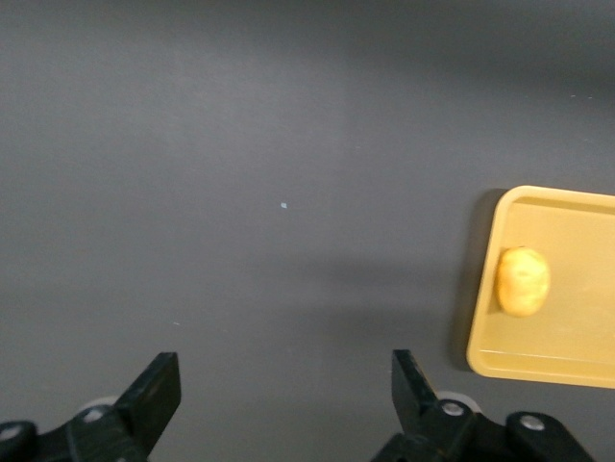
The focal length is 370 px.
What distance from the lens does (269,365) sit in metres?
0.53

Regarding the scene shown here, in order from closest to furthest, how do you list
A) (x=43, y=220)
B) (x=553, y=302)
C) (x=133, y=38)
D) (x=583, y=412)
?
1. (x=133, y=38)
2. (x=43, y=220)
3. (x=553, y=302)
4. (x=583, y=412)

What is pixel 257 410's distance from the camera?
535 millimetres

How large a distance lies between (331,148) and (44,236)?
0.39 meters

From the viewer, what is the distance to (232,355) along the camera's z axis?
52.0 cm

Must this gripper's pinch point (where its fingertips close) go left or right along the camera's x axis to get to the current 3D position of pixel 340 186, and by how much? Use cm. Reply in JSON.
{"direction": "right", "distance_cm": 5.0}

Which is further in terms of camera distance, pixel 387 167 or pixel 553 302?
pixel 553 302

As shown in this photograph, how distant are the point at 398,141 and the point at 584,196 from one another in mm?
253

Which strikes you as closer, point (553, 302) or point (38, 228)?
point (38, 228)

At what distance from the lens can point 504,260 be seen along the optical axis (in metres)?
0.49

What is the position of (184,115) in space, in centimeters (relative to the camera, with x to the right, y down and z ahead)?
(-15.9, -15.0, 46.9)

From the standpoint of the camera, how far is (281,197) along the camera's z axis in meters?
0.49

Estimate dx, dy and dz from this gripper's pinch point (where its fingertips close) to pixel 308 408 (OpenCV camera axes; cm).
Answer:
(0.8, 18.8, 37.3)

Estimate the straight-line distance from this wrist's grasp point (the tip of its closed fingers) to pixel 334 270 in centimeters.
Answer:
34.5

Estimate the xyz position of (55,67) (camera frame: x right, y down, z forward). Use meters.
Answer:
(-0.314, -0.206, 0.454)

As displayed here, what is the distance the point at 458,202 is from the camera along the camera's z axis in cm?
49.8

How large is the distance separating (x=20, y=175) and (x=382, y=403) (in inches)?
22.79

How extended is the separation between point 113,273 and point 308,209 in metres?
0.28

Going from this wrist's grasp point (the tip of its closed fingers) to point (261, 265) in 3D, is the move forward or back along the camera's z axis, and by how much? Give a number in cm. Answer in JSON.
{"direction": "forward", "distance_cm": 33.8}

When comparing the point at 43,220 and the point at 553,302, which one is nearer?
the point at 43,220

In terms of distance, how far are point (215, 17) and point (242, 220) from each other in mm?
252

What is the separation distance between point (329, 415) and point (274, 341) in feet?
0.46

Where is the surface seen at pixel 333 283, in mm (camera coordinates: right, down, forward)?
(32, 66, 510)

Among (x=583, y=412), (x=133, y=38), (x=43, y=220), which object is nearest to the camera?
(x=133, y=38)

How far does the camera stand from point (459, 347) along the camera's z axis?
0.53 metres

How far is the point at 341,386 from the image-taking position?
53.3 cm

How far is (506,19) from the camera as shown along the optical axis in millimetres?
465
